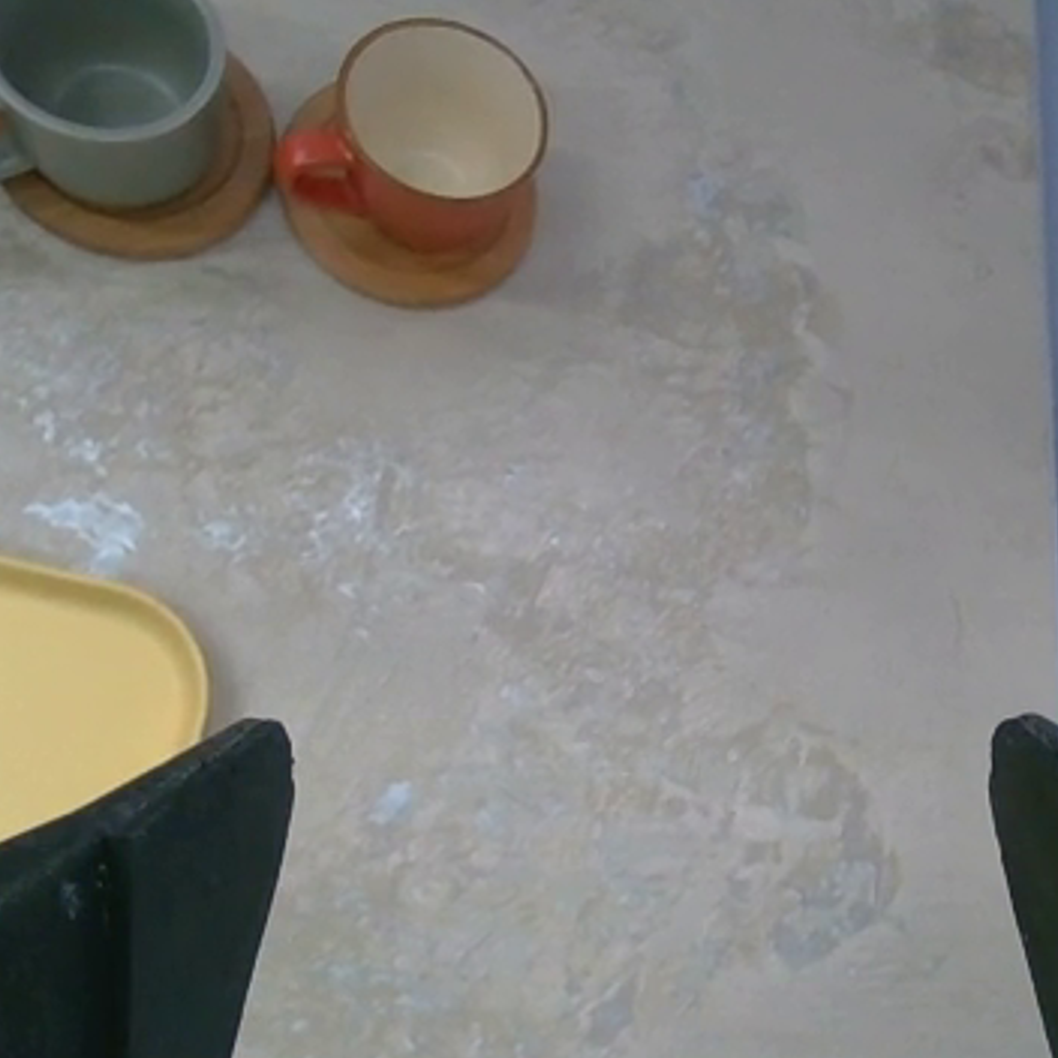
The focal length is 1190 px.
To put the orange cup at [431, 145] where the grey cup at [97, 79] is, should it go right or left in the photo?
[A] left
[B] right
[A] left

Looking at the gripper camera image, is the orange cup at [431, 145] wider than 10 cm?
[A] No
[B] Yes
[A] No

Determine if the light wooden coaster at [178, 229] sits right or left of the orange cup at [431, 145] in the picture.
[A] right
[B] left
[B] left

